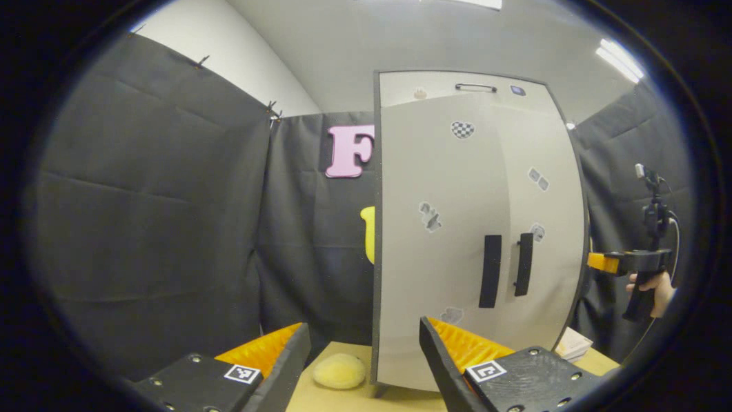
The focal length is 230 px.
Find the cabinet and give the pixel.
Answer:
(478,237)

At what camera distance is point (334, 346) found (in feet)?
2.600

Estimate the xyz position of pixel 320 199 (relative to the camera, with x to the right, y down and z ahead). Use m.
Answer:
(-0.213, -0.037, 1.015)

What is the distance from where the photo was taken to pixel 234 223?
868 millimetres

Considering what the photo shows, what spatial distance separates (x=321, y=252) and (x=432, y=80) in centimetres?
84.6

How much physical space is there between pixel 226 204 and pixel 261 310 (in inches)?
23.82

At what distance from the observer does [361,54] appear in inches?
63.19

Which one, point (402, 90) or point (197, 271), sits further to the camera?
point (197, 271)

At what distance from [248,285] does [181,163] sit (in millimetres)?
682

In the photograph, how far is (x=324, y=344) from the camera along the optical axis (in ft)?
2.702

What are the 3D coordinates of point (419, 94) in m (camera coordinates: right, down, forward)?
(0.127, -0.294, 0.441)

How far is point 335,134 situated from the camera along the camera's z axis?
3.642ft

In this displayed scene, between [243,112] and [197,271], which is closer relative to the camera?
[197,271]

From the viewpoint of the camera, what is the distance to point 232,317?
28.32 inches

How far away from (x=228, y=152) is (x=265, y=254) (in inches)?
22.85

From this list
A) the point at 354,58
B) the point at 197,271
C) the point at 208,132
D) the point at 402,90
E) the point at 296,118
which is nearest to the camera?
the point at 402,90

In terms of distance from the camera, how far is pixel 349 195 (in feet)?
3.314

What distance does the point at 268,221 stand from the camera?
981 mm
